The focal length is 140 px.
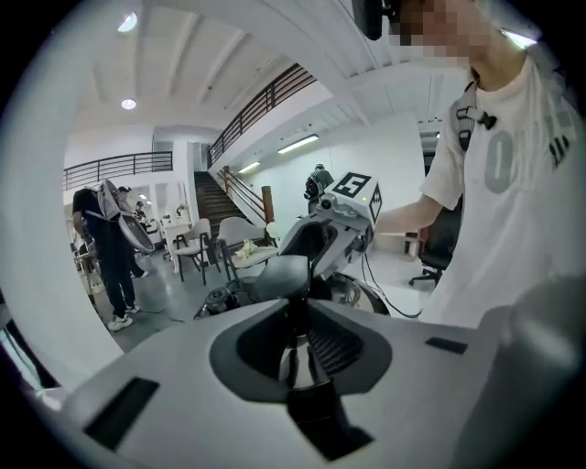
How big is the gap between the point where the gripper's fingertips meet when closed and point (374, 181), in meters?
0.192

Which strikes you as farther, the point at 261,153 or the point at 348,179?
the point at 261,153

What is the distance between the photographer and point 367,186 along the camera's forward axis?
19.3 cm

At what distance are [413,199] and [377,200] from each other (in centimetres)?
290.1

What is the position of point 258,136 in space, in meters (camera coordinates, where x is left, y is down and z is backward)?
(0.824, -2.108, -2.597)

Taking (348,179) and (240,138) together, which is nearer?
(348,179)

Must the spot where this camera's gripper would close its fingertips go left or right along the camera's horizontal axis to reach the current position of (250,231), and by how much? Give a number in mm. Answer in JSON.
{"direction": "left", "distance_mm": 479}

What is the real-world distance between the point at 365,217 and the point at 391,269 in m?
2.228

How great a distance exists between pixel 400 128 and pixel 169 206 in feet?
20.188

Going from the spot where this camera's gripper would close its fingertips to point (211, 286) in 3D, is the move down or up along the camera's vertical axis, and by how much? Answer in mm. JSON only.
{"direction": "down", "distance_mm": 577}

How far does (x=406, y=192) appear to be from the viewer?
2.185m

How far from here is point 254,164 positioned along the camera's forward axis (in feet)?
12.777

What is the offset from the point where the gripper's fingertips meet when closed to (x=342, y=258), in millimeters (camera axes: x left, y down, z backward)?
(-54, -20, -69)

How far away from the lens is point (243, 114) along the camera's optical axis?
9.786ft

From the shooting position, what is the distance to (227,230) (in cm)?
121.2

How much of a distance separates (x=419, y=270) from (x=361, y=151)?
2.499 m

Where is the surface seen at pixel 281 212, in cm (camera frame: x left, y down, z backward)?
(47.3, -68.3, -431.5)

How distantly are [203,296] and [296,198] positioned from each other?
3.233 m

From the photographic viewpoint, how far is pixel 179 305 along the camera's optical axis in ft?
3.558

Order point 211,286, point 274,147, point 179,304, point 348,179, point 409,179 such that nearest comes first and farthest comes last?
point 348,179 < point 179,304 < point 211,286 < point 409,179 < point 274,147

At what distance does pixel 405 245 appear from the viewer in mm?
2268

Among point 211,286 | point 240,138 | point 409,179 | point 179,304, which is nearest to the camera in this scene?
point 179,304

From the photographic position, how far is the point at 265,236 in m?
1.366

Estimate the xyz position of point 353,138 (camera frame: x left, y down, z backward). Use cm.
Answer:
(-123.5, -204.8, -251.6)

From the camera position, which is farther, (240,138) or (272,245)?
(240,138)

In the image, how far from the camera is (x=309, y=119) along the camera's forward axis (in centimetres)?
211.2

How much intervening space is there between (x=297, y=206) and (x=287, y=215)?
18.64 inches
